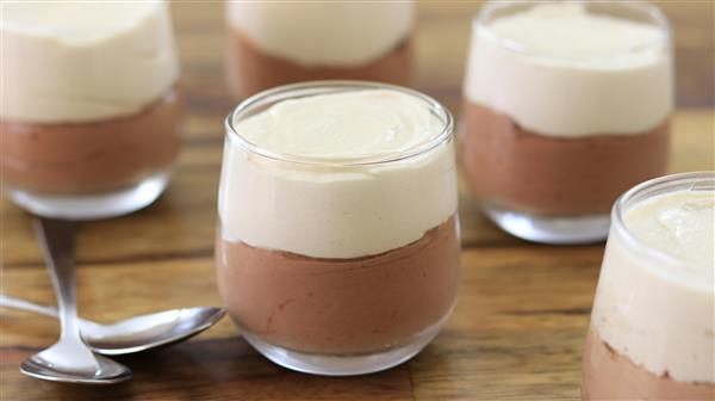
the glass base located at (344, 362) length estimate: 6 cm
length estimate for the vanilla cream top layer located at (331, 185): 7 cm
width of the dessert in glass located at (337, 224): 7 cm
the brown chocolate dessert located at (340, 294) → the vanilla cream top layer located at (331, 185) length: 3 cm
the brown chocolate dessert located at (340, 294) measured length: 7 cm
